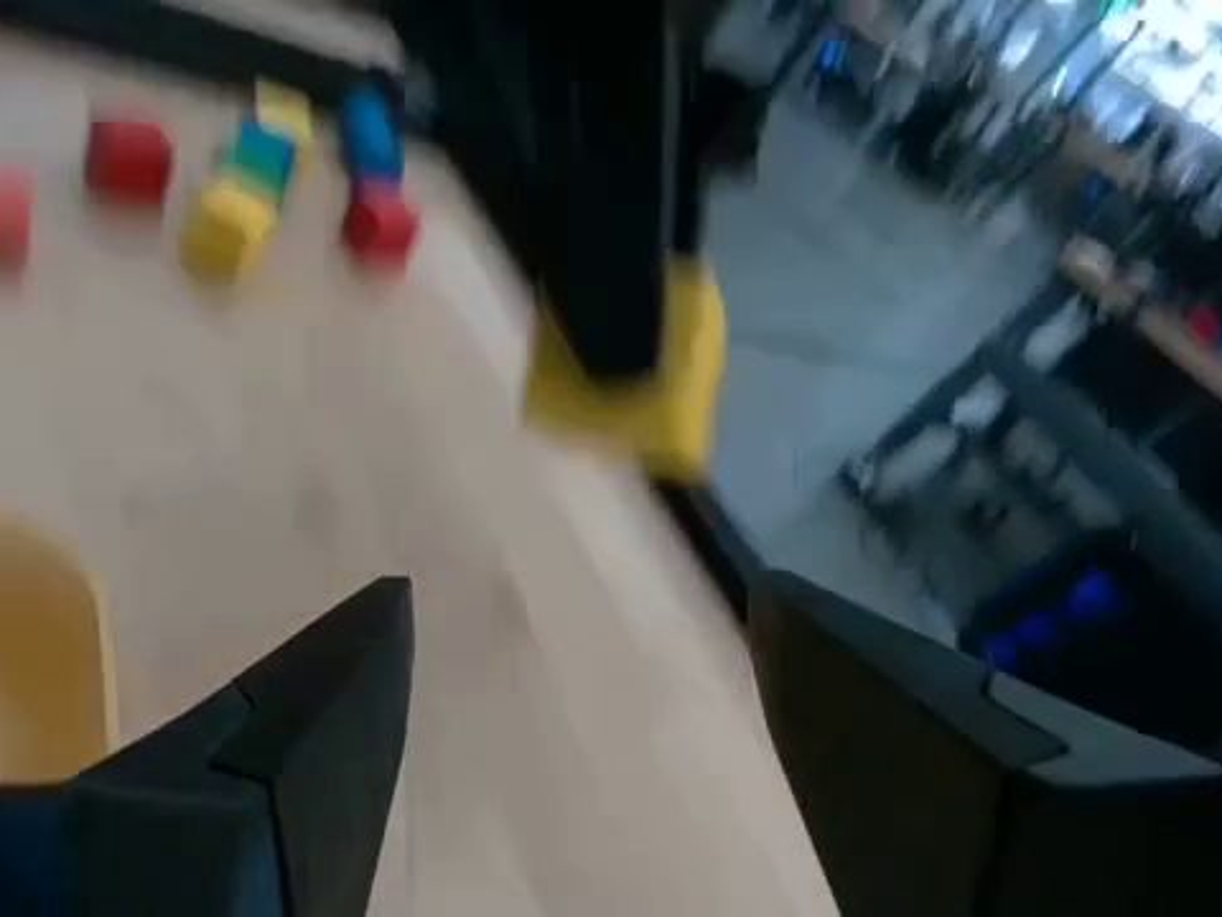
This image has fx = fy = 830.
[request] Confirm or deny: the yellow block located at (235,215) is wider than 7.1 cm.
[reply] No
[request] Which has the lower depth value, the blue block located at (370,138) or the yellow block located at (235,215)?
[reply] yellow block
[request] Work out how far the red block located at (133,154) is from the camera's viewpoint. (in centimeters)
[reply] 36.2
